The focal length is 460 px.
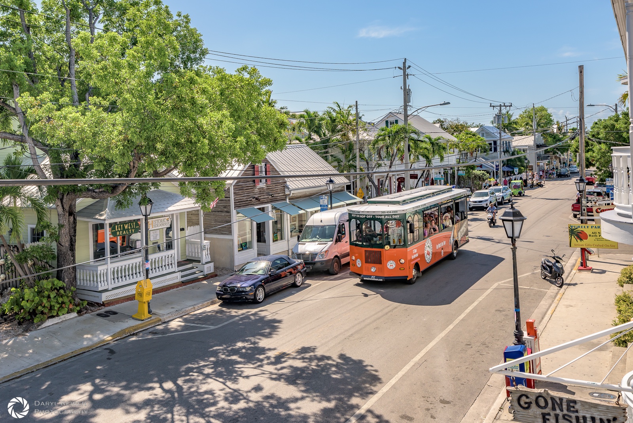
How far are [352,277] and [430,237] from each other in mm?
3671

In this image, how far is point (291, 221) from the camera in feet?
87.7

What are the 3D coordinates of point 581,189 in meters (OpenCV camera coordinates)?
(13.92, -1.18, 24.09)

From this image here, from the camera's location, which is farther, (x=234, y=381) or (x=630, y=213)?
(x=234, y=381)

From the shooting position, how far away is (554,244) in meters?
24.4

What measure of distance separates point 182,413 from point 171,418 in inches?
8.1

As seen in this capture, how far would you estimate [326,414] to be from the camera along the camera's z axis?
827cm

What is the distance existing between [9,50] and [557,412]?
16273mm

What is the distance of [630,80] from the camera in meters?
7.16

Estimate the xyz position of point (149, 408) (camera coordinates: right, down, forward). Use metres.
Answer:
(-3.16, 3.73, 8.67)

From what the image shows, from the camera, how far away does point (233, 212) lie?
21844mm

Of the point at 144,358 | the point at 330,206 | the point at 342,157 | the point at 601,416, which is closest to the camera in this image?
the point at 601,416

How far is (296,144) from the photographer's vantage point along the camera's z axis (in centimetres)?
3297

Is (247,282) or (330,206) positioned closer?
(247,282)

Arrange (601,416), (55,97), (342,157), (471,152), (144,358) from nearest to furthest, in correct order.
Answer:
(601,416) → (144,358) → (55,97) → (342,157) → (471,152)

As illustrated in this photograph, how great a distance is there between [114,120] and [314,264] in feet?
33.6

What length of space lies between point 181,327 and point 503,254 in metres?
15.8

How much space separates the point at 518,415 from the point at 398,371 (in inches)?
109

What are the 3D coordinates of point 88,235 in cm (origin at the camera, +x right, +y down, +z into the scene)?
(-891, 95, 1791)

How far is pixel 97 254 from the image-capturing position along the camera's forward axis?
59.2ft

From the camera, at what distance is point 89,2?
49.6ft

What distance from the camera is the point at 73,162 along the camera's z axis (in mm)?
14211

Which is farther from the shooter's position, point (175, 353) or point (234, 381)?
point (175, 353)
